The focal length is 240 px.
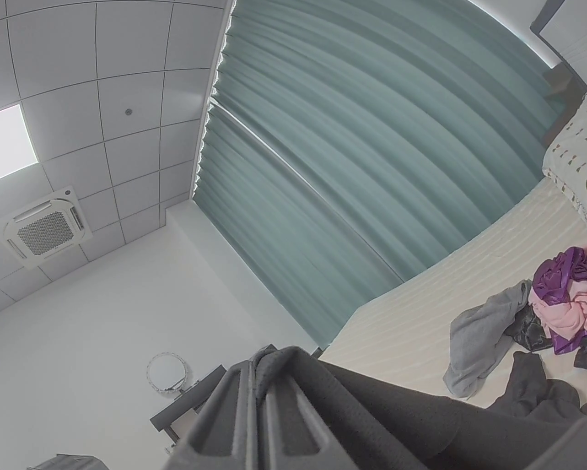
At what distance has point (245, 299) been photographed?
2938mm

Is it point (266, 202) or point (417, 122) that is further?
point (266, 202)

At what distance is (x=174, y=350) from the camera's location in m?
2.477

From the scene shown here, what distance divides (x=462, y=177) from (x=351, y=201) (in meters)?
0.815

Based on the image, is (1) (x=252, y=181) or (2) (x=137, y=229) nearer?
(1) (x=252, y=181)

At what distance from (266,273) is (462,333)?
8.625 feet

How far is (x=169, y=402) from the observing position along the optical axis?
2136 millimetres

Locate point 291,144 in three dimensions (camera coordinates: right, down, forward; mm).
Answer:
(-1, -767, 1972)

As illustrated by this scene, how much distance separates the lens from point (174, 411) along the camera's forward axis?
1.861 metres

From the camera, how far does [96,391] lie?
1800 millimetres

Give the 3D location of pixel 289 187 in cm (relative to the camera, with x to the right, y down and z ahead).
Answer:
(-2.8, -44.0, 219.3)

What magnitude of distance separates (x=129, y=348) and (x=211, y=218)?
2.091 meters

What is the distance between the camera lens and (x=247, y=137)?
2223 mm

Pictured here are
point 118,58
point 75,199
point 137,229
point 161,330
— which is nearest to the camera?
point 118,58

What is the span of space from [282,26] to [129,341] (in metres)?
3.589

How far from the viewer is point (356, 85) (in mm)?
1444

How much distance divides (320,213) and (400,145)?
887 millimetres

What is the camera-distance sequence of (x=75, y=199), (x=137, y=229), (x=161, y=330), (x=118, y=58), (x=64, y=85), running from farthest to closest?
(x=137, y=229)
(x=161, y=330)
(x=75, y=199)
(x=118, y=58)
(x=64, y=85)

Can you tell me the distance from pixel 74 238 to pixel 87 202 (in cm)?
55.2

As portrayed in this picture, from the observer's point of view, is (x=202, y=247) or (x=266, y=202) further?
(x=202, y=247)

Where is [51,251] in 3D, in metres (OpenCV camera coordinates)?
(-2.723, 0.166, 1.829)

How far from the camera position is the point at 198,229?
3.189m

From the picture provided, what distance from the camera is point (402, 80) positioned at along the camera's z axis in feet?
4.156
